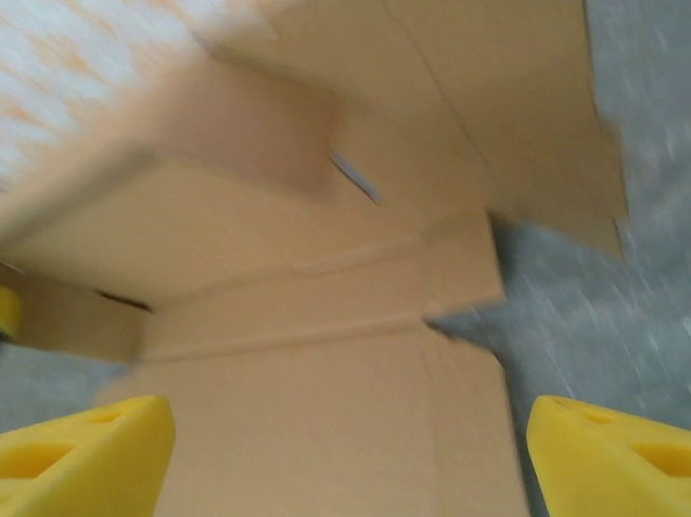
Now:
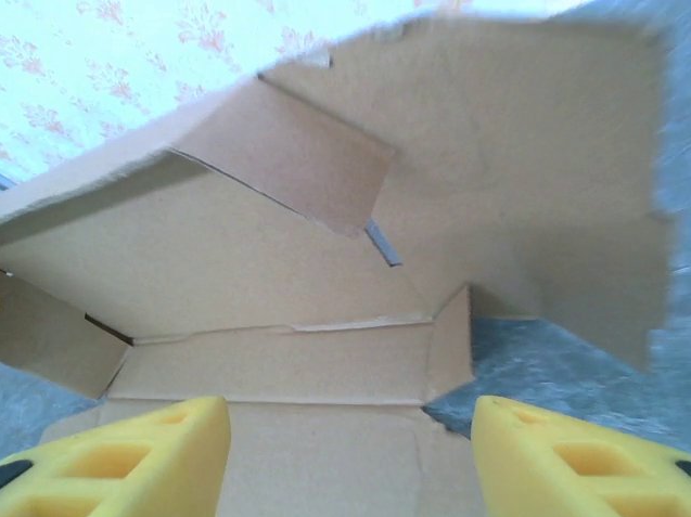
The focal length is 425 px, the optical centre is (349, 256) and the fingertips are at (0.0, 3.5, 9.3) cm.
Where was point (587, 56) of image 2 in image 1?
out of view
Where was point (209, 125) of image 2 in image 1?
[169, 115]
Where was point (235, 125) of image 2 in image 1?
[193, 110]
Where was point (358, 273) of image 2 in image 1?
[345, 211]
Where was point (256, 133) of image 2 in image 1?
[215, 113]
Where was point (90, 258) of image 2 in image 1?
[91, 243]
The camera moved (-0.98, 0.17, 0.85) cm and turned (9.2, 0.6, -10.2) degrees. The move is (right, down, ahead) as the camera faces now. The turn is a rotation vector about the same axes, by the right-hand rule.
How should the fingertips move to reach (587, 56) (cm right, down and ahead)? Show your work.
Same point in image 1: out of view, so can't triangulate
Depth by eye ~ 10.1 cm
Right of the camera = (x - centre x) * depth / focal length = (587 - 349) * 10.1 / 425 = 5.7 cm
Down from the camera = (y - centre y) * depth / focal length = (56 - 256) * 10.1 / 425 = -4.8 cm
Offset = (right, down, depth) - fingertips = (5.7, -4.8, 10.1) - (0.0, 3.5, 9.3) = (5.7, -8.3, 0.8) cm
Would the fingertips close on that exact spot? no
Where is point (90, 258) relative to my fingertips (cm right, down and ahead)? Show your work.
Same point in image 1: (91, 243)
Lens distortion: small
Without the rotation = (91, 243) rotated by (-9.2, -0.6, 10.2) degrees = (85, 265)
Shift in y = 265 - 258 = 7 px, too small to triangulate
Depth by eye ~ 25.5 cm
Right of the camera ~ -15.7 cm
Down from the camera ~ 0.1 cm
Offset = (right, down, depth) - fingertips = (-15.7, 0.1, 25.5) - (0.0, 3.5, 9.3) = (-15.7, -3.4, 16.2) cm
Would the fingertips close on that exact spot? no
